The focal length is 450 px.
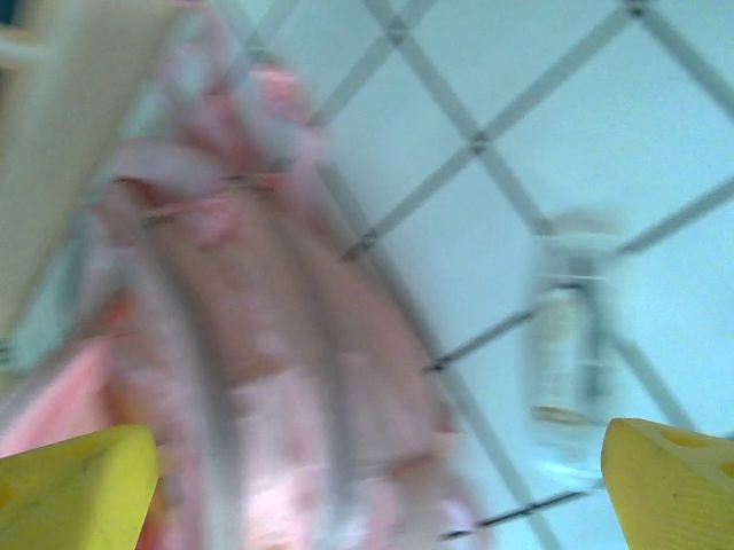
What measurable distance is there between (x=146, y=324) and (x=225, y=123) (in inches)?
8.49

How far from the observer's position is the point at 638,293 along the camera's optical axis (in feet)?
0.758

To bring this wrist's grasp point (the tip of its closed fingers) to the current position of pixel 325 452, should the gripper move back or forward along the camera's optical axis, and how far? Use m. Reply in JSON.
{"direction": "forward", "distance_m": 0.150}

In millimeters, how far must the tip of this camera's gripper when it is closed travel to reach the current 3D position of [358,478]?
179

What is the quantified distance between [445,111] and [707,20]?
0.437ft

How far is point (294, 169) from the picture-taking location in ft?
1.187

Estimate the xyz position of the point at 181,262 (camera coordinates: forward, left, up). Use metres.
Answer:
(0.287, 0.117, 0.011)

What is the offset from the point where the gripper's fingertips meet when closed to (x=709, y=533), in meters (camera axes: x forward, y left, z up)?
(-0.028, -0.048, -0.002)

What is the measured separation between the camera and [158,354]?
0.248 meters

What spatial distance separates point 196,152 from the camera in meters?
0.354

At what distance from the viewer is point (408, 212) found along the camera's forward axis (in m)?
0.306

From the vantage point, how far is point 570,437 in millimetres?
253

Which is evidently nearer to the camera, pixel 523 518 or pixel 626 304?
pixel 626 304

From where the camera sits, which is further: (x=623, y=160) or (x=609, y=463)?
(x=623, y=160)

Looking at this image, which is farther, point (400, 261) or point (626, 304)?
point (400, 261)

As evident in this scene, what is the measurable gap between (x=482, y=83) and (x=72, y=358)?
28.9 centimetres

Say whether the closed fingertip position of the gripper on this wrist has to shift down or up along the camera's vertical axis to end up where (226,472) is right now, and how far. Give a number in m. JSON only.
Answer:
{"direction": "down", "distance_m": 0.064}

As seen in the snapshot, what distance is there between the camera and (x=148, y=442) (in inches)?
3.63

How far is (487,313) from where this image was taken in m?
0.278

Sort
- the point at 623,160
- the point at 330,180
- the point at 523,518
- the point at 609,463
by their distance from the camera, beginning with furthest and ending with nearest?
the point at 330,180 → the point at 523,518 → the point at 623,160 → the point at 609,463

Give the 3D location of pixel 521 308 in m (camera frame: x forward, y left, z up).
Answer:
(0.266, -0.091, -0.017)

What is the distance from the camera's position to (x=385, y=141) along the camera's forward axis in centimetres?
31.2

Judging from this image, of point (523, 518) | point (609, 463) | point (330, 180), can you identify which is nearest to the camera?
point (609, 463)

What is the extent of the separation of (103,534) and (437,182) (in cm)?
25.6

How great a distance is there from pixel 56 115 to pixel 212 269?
0.330m

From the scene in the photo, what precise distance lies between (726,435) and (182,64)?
501mm

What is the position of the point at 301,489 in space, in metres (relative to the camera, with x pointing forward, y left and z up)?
(0.246, 0.036, -0.115)
